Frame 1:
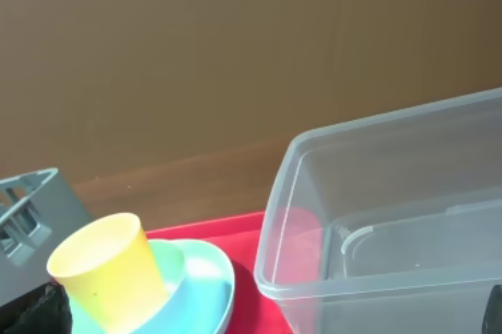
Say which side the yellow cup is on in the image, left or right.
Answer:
Left.
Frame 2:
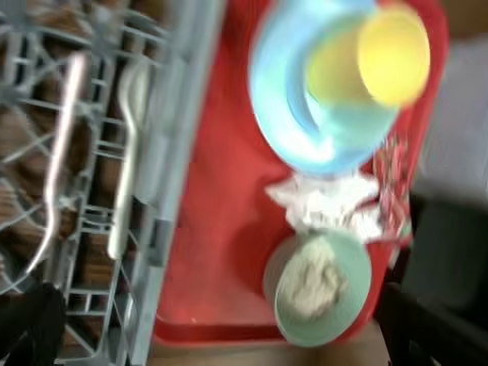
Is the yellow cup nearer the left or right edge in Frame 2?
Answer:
Right.
